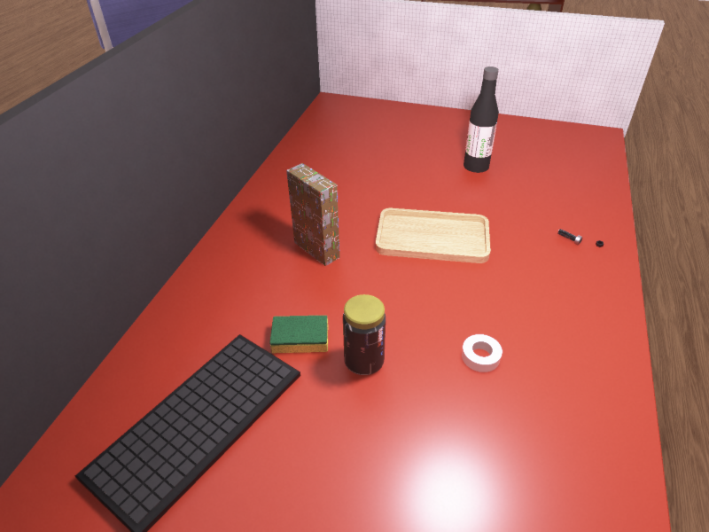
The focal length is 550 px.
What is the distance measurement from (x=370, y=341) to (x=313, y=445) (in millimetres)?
164

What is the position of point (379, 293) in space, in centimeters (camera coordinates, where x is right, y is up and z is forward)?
(4.5, -5.0, 97.7)

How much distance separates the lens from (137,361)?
0.87m

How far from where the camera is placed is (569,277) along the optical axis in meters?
1.00

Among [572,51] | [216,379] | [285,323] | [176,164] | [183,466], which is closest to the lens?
[183,466]

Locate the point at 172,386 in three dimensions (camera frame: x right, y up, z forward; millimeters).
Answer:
(-277, -183, 835)

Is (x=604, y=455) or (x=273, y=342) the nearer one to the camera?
(x=604, y=455)

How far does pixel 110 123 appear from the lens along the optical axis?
0.79 m

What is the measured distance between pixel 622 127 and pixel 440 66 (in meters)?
0.50

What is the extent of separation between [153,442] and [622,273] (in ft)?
2.76

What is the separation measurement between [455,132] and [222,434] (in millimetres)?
980

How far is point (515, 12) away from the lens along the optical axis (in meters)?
1.32

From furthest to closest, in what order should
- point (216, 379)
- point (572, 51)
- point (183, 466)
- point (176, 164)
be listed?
point (572, 51), point (176, 164), point (216, 379), point (183, 466)

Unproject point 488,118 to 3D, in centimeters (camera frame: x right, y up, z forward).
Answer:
(28.9, 31.7, 117.8)

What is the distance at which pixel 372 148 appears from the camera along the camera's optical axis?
1.36m

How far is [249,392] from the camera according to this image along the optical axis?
804 mm

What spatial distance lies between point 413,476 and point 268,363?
27.4cm

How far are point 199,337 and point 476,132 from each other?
0.73m

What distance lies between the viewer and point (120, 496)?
69.0 centimetres

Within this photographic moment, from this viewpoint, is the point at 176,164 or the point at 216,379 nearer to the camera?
the point at 216,379

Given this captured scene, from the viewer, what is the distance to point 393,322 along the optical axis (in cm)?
92.6

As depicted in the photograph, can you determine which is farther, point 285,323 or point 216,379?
point 285,323

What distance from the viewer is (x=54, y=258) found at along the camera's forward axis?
735 mm
